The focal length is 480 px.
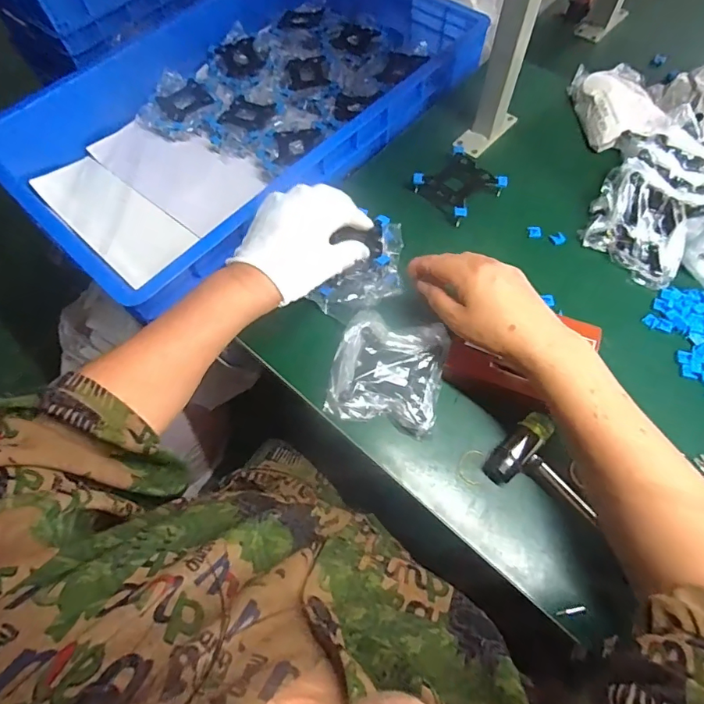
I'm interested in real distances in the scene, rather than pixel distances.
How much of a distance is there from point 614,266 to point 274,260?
1.297 ft

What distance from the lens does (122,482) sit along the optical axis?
1.187ft

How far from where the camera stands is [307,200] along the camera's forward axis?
461 mm

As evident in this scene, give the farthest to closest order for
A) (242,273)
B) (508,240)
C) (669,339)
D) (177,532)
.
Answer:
(508,240) → (669,339) → (242,273) → (177,532)

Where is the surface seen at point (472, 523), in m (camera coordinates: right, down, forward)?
(0.110, 0.156, 0.453)

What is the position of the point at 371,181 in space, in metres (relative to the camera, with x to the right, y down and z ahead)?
(0.024, -0.221, 0.605)

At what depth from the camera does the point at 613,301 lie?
0.545 metres

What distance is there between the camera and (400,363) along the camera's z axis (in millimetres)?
492

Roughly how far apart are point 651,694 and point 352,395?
29.9 centimetres

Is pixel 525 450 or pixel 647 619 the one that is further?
pixel 525 450

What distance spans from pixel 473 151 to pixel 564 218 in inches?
6.09

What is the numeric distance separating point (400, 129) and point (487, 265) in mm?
349

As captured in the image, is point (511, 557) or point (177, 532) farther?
point (511, 557)

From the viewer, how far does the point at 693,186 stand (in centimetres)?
52.1

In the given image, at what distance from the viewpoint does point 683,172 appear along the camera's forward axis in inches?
20.99

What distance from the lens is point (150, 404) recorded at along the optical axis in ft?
1.266

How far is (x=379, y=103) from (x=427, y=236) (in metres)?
0.190

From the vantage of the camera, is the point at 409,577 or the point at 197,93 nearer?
the point at 409,577

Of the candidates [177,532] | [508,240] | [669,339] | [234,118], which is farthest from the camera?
[234,118]

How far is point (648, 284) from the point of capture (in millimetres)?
542

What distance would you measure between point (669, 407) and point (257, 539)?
1.413ft

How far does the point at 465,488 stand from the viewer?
1.529 ft

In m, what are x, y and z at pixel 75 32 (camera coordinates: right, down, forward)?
(-0.532, -0.614, 0.868)
